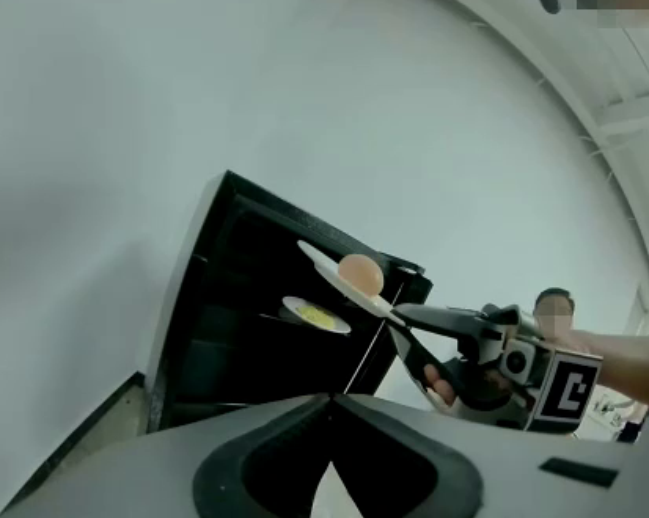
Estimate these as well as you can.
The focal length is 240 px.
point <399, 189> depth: 1.046 m
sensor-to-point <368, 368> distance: 0.460 m
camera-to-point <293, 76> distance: 0.924 m
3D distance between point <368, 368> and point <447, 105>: 1.301 m
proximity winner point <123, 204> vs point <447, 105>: point <123, 204>
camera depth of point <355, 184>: 1.018 m
